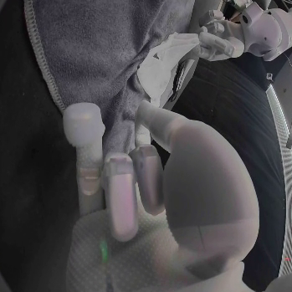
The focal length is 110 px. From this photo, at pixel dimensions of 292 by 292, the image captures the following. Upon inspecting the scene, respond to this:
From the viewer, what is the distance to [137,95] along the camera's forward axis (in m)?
0.189

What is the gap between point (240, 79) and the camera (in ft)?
4.306

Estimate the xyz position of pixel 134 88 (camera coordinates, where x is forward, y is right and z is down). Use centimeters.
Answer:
(16.8, -2.0, -7.1)

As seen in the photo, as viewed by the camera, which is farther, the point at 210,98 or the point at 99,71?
the point at 210,98

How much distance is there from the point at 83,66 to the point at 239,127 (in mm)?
1375

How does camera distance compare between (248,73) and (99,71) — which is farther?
(248,73)

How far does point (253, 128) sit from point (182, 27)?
4.688 ft

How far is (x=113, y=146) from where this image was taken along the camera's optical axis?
19.3 centimetres

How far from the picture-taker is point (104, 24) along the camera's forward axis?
0.239 feet

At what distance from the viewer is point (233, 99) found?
1.106 m

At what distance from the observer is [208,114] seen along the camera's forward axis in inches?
38.08

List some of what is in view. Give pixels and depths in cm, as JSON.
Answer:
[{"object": "mask", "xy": [167, 59], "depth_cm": 21.1}]

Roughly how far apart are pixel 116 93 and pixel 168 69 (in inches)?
6.63

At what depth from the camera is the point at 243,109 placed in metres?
1.058

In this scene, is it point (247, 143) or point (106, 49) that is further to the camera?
point (247, 143)

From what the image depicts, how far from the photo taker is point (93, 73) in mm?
93

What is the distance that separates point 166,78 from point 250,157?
1163 mm

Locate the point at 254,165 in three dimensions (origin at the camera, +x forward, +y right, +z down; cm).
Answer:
(77.9, 106.0, 17.3)
